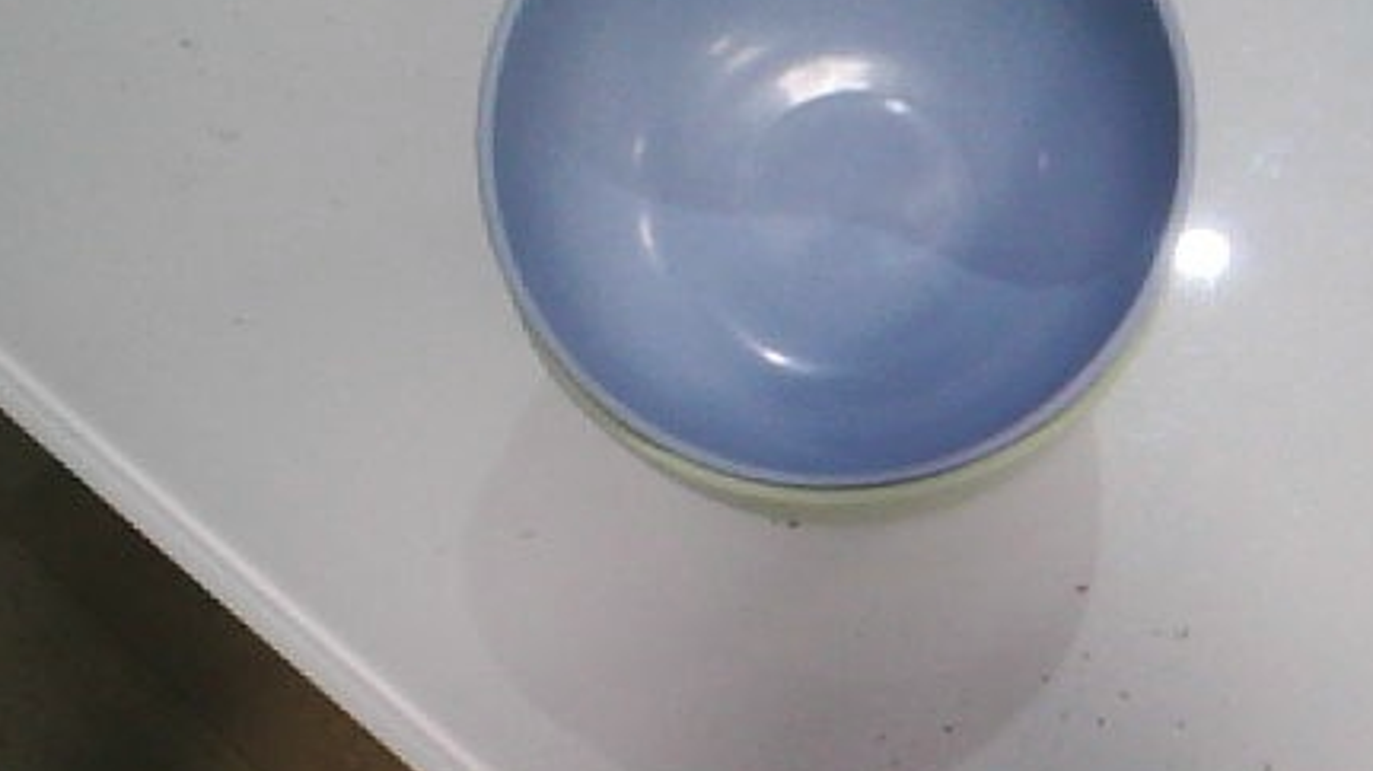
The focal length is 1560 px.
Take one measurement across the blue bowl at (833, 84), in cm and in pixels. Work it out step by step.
True span: about 13.3 cm
Edge pixels: (479, 143), (1183, 143)
Apparent span = 1183 - 479 = 704 px
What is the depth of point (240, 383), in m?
0.365
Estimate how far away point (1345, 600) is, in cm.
33.4
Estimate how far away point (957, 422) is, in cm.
32.3
